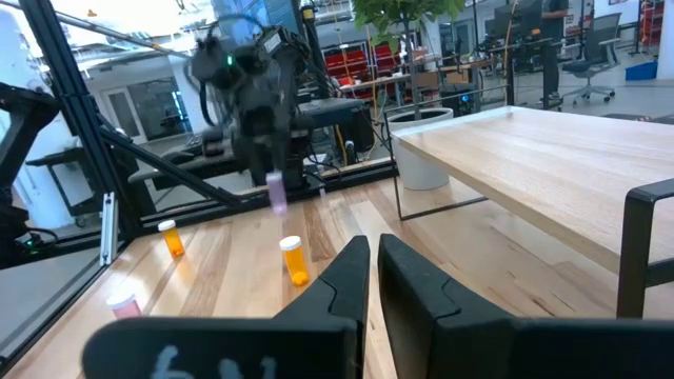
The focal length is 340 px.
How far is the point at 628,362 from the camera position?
3.5cm

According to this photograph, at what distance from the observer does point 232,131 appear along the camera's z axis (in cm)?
54.3

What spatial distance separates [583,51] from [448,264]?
13.728 feet

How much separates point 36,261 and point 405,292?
930mm

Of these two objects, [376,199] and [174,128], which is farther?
[174,128]

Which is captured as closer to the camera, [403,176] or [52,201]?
[403,176]

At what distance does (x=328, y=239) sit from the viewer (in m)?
0.56

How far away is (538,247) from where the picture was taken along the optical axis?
420 mm

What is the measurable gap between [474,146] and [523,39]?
12.355ft

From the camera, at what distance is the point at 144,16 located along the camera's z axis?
358.8cm

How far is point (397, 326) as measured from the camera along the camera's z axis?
0.08 metres

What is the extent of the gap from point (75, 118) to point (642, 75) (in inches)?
183.52

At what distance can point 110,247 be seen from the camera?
64.2 centimetres

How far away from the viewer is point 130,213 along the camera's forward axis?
716mm

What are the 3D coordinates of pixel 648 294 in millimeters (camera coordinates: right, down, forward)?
(142, 47, 155)

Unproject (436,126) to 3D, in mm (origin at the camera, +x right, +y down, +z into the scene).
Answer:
(140, -94, 496)

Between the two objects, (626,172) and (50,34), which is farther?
(50,34)

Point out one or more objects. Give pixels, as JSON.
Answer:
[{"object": "pink medicine bottle", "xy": [276, 194]}]
